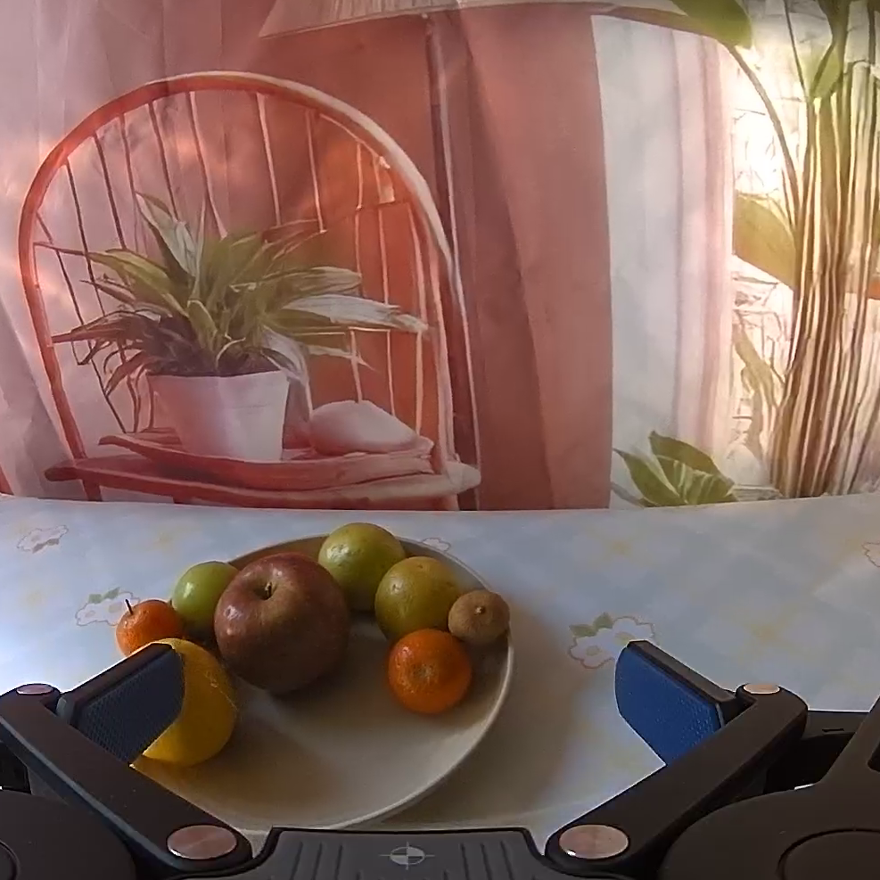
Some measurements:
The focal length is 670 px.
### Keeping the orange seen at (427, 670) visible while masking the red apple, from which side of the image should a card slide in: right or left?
Left.

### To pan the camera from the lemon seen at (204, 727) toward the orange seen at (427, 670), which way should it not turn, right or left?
Left.

